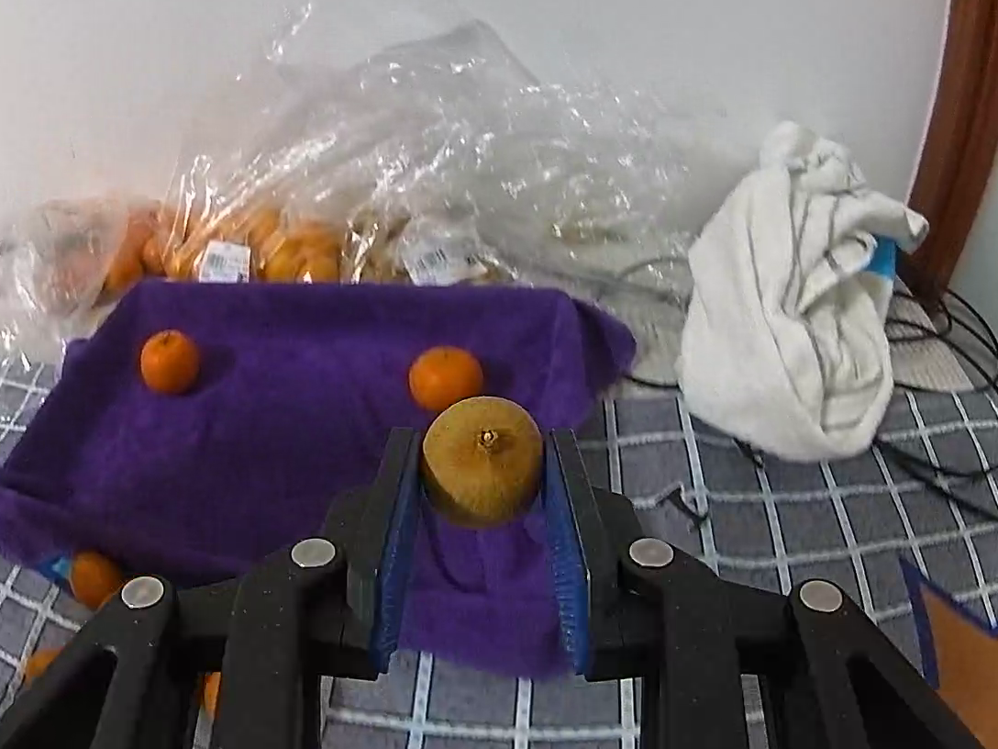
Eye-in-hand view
(1) Before I do anything, I need to know how wide the yellowish fruit located at (x=482, y=445) is.
Solution: 23 mm.
(2) I'd like to know the distance between the orange located at (x=442, y=374) and the white cloth located at (x=783, y=350).
Solution: 181 mm.
(3) Now find how far the purple towel located at (x=203, y=482) is from the yellowish fruit located at (x=482, y=445).
Solution: 247 mm.
